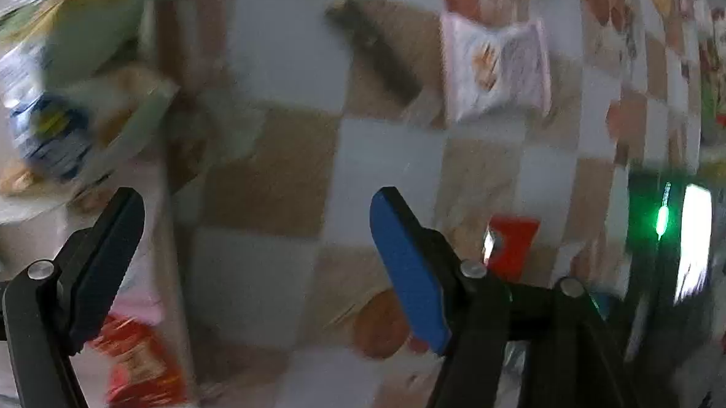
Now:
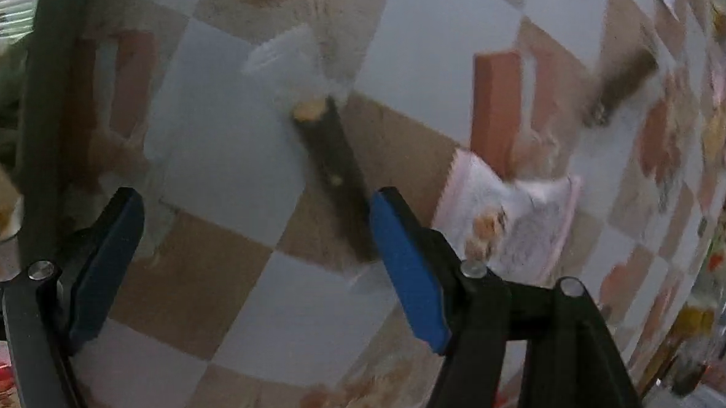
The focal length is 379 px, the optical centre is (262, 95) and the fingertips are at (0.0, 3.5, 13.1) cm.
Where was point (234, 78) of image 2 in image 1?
out of view
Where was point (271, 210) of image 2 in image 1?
[332, 83]
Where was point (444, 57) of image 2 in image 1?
out of view
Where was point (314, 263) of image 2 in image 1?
[374, 119]
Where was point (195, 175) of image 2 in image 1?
[271, 73]
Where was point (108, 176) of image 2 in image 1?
[205, 93]
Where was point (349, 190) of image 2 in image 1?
[381, 47]
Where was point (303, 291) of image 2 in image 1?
[374, 147]
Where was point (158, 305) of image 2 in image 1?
[265, 198]
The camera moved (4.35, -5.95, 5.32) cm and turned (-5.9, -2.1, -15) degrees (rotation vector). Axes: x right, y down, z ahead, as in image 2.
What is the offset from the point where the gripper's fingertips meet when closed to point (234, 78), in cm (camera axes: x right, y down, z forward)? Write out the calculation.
In image 1: out of view, so can't triangulate
Depth ≈ 14.2 cm
Right of the camera = (x - centre x) × depth / focal length = (234 - 262) × 14.2 / 379 = -1.0 cm
Down from the camera = (y - centre y) × depth / focal length = (78 - 95) × 14.2 / 379 = -0.6 cm
From the fingertips = (right, down, depth) - fingertips = (-1.0, -0.6, 14.2) - (0.0, 3.5, 13.1) = (-1.0, -4.1, 1.1) cm
Between the fingers? no
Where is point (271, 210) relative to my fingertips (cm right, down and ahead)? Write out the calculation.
In image 1: (332, 83)
Lens distortion: small
With the camera's turn undone = (332, 83) rotated by (5.9, 2.1, 15) degrees = (353, 65)
Shift in y = 65 - 210 = -145 px
Pixels from centre = 65 - 95 = -30 px
Depth = (focal length × move down - pixels from centre × move ahead) / shift = (379 × (-5.95) - (-30) × 5.32) / (-145) = (-2255.05 - (-159.6)) / (-145) = -2095.45 / (-145) = 14.5 cm
Right of the camera ≈ 0.4 cm
Down from the camera ≈ 4.6 cm
From the fingertips = (right, down, depth) - fingertips = (0.4, 4.6, 14.5) - (0.0, 3.5, 13.1) = (0.4, 1.1, 1.4) cm
Between the fingers? maybe
